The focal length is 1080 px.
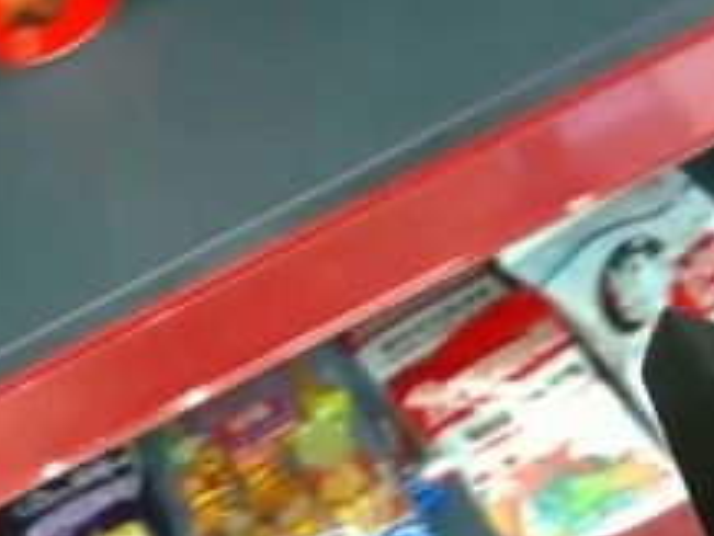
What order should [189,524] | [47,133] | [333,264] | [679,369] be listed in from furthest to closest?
[189,524], [47,133], [333,264], [679,369]

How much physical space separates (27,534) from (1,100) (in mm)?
428

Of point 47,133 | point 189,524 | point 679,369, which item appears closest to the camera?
point 679,369

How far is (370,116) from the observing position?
38.3 cm

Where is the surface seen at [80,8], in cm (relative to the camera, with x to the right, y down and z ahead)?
(-11.3, -10.5, 44.2)

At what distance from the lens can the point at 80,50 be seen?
44.7 centimetres

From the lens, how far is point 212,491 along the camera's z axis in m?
0.73

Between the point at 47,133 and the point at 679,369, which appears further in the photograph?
the point at 47,133

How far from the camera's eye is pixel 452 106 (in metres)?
0.38

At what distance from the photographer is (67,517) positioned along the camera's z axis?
2.493ft

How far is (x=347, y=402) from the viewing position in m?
0.77

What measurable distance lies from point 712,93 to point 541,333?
0.38 m

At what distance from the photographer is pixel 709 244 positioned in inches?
30.58

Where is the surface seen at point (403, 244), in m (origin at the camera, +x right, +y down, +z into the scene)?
(0.014, -0.006, 0.367)

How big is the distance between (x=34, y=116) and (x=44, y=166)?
0.03 meters

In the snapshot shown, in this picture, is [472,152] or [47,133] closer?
[472,152]

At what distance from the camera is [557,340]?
74.5 centimetres

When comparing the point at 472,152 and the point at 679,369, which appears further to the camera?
the point at 472,152

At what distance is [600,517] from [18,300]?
46.3cm

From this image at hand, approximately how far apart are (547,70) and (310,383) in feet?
1.42

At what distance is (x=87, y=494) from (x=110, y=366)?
0.45 metres

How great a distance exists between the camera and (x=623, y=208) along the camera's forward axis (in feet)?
2.61

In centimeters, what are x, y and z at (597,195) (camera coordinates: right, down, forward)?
(7.7, -2.2, 38.1)
